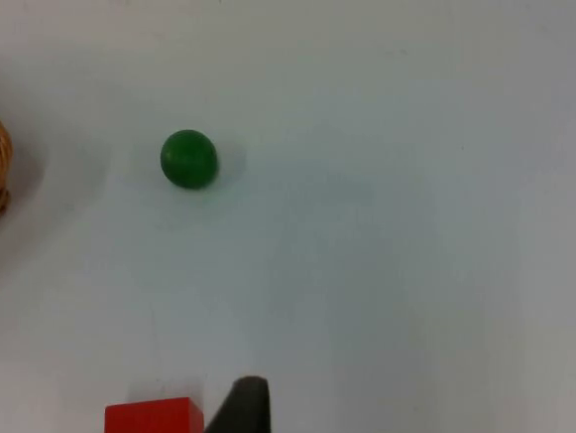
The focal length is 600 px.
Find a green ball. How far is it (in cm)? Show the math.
Location: (188, 154)
Endpoints: (189, 130), (189, 188)
Size in pixels = 188 - 130 = 58 px
Physical size ~ 4.3 cm
Distance = focal length * physical size / size in pixels = 600 * 4.3 / 58 = 44.5 cm
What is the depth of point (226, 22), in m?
0.565
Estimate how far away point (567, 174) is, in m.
0.473
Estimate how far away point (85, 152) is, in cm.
50.2
